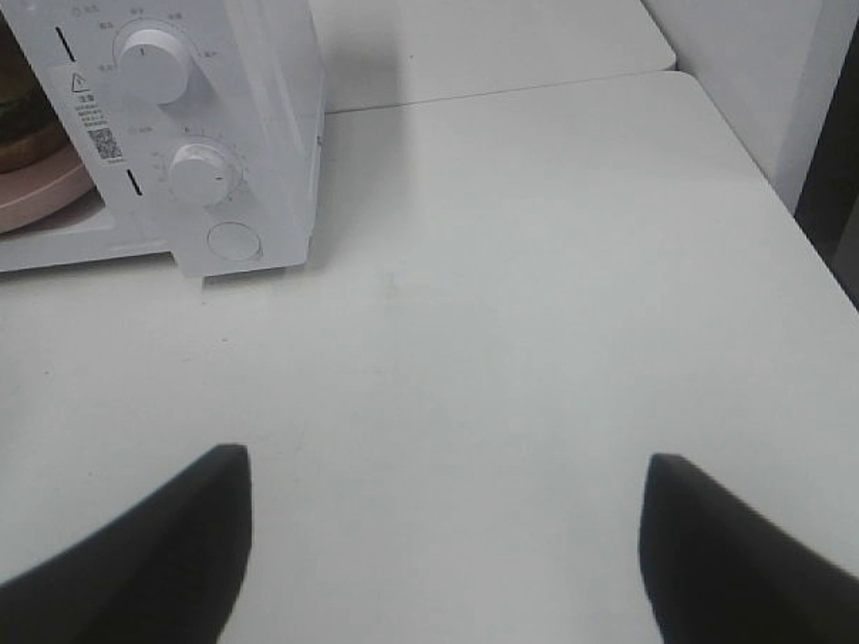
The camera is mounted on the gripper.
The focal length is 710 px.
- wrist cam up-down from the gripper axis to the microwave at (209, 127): 2.4 cm up
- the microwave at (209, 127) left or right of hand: left
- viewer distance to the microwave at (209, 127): 43.2 cm
